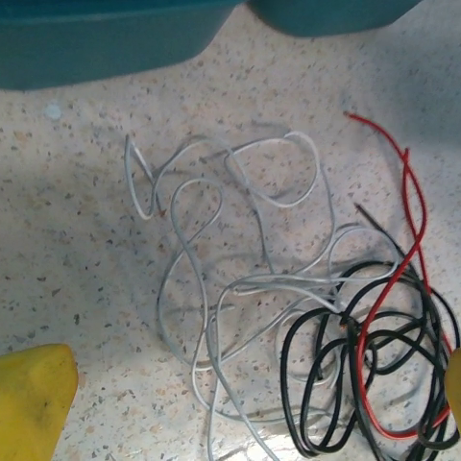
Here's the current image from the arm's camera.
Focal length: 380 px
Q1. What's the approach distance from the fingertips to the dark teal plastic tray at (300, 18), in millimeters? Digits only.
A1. 184

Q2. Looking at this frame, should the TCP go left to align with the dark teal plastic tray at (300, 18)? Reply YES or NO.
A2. NO

